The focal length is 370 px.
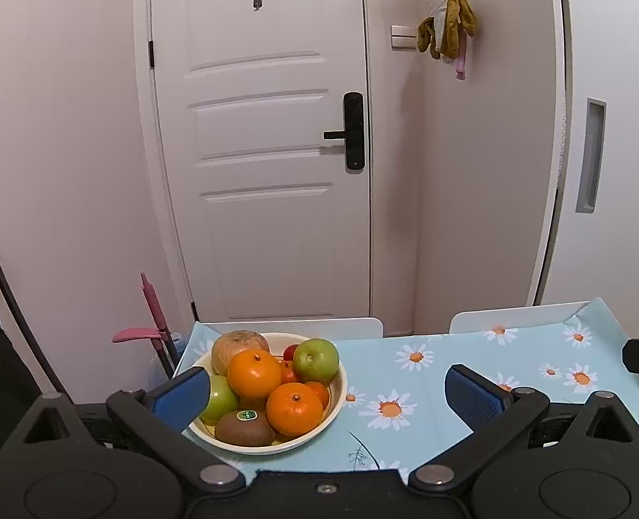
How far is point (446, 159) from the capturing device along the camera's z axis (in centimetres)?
101.1

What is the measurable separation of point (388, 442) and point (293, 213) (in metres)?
1.085

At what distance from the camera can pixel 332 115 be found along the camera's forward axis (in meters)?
1.212

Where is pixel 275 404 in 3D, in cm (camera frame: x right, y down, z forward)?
(-4.4, 14.4, 34.5)

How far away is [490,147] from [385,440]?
2.077 ft

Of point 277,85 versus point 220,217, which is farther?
point 220,217

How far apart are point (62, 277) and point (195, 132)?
0.717 metres

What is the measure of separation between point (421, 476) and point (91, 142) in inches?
45.05

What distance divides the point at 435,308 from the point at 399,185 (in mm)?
465

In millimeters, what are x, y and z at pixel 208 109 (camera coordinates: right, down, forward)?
(-397, -544, 1199)

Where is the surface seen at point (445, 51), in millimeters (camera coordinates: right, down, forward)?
(273, -467, 685)

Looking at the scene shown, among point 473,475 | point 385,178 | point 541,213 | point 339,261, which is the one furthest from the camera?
point 339,261

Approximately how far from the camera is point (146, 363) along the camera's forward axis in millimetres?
1177

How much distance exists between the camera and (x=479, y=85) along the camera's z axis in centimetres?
70.1

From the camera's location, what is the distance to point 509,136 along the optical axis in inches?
24.12

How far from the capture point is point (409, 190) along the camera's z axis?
1.319 m

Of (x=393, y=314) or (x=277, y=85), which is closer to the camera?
(x=277, y=85)

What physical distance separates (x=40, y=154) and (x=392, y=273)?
1.297m

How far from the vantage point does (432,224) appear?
3.956ft

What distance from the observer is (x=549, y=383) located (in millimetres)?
407

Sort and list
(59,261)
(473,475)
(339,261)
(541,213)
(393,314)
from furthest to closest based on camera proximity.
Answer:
(393,314)
(339,261)
(59,261)
(541,213)
(473,475)

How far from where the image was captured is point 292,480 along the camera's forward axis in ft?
0.189

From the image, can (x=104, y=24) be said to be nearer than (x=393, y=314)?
Yes
